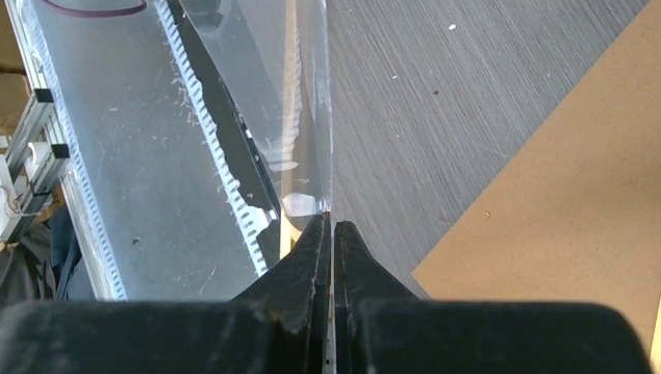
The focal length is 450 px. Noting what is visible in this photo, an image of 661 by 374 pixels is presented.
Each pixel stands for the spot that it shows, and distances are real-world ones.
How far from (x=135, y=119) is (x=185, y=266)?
0.740ft

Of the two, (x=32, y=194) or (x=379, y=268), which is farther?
(x=32, y=194)

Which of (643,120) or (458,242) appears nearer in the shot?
(643,120)

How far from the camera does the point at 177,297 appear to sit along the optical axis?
25.19 inches

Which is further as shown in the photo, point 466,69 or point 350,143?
point 350,143

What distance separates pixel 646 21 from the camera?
26.1 cm

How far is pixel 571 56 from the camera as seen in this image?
292 millimetres

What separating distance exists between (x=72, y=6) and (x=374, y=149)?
64.1 centimetres

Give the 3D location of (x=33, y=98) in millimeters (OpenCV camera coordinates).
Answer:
(-547, -164, 834)

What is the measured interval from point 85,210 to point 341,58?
1.997 feet

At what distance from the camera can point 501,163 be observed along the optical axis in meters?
0.330

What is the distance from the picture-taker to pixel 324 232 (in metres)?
0.127

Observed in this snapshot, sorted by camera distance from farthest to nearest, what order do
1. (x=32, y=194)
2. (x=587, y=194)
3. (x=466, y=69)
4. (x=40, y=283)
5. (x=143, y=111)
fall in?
(x=40, y=283) → (x=32, y=194) → (x=143, y=111) → (x=466, y=69) → (x=587, y=194)

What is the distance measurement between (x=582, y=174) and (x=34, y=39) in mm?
971

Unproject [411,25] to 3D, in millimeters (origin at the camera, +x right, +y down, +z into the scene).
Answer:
(66, -132, 362)

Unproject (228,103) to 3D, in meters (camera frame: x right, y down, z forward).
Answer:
(-0.117, -0.096, 0.518)

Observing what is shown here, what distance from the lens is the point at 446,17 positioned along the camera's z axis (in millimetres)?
343

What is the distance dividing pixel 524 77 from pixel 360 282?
0.901 ft

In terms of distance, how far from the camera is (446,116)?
0.353 meters

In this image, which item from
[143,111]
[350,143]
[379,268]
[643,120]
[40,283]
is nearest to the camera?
[379,268]

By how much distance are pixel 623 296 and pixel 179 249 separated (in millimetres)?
517

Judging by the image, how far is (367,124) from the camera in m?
0.402

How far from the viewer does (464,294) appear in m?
0.358
